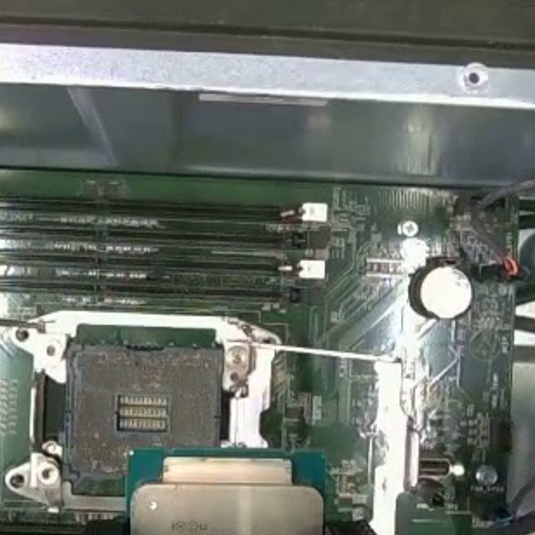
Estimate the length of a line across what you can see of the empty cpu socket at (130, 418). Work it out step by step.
Real span ≈ 5.8 cm
Edges: (66, 418), (219, 420)
Apparent span = √((219 - 66)² + (420 - 418)²) = 153 px
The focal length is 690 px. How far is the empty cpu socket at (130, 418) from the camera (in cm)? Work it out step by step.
Distance from the camera = focal length × real span / apparent span = 690 × 5.8 / 153 = 26.2 cm
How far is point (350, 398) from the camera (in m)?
0.27
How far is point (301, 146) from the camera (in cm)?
21.2
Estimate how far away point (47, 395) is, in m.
0.26
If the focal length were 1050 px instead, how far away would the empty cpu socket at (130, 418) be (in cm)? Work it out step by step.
Distance from the camera = focal length × real span / apparent span = 1050 × 5.8 / 153 = 39.8 cm
